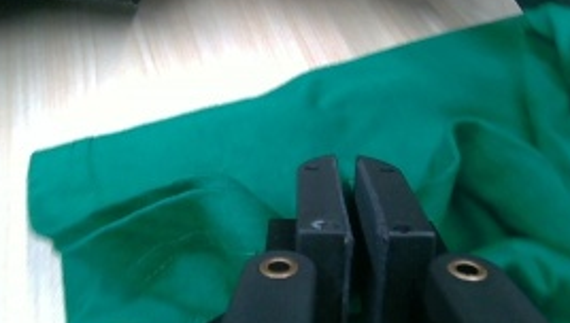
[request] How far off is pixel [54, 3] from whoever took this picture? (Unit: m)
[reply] 0.238 m.
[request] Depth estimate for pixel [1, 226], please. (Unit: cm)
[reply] 16.9 cm.
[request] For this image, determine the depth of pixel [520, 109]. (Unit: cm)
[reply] 14.8 cm.
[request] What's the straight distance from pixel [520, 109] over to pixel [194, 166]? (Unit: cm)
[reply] 10.8 cm.
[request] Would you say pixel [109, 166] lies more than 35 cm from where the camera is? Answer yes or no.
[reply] No.
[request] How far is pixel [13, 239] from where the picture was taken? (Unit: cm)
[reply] 16.6 cm.
